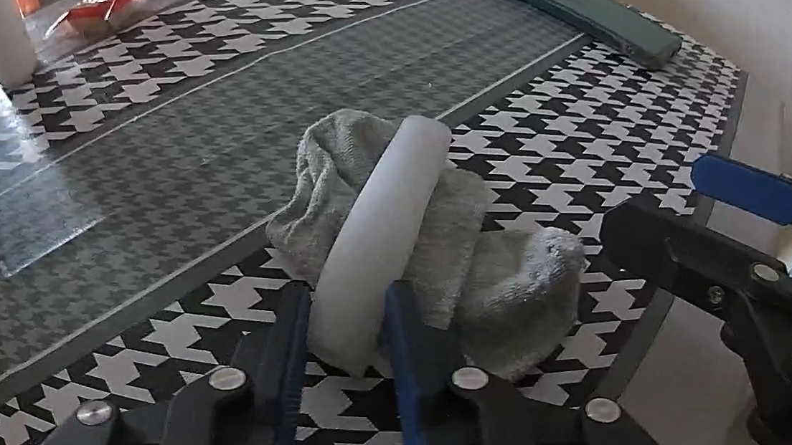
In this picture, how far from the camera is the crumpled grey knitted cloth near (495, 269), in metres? 0.129
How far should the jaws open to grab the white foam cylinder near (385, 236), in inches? 0.9
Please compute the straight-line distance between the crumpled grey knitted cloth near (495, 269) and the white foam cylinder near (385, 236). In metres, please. 0.036
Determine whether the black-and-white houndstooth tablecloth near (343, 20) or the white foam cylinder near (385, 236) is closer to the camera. white foam cylinder
